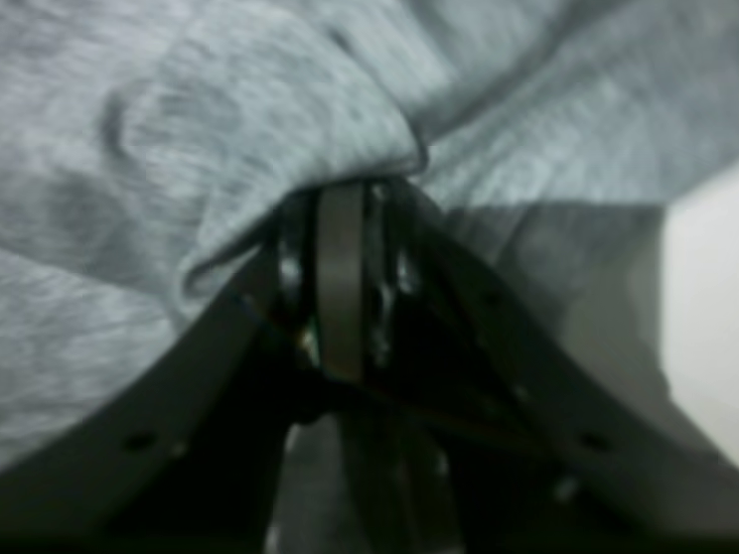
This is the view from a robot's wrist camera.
(1) How far is point (706, 398) from where the picture was taken?
Solution: approximately 9.8 cm
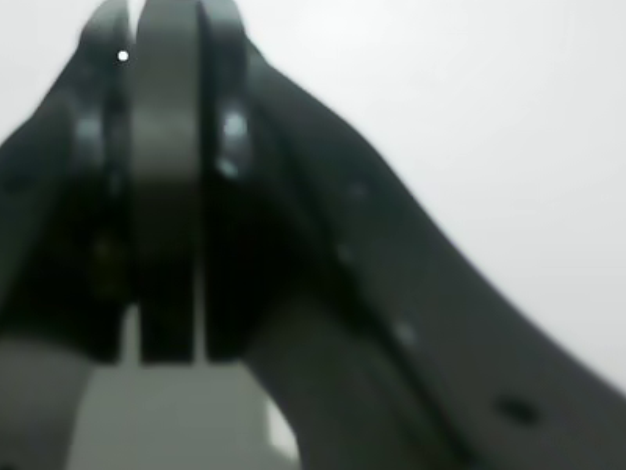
(2) How far is point (448, 75) from where the picture was taken?
Solution: approximately 21.9 cm
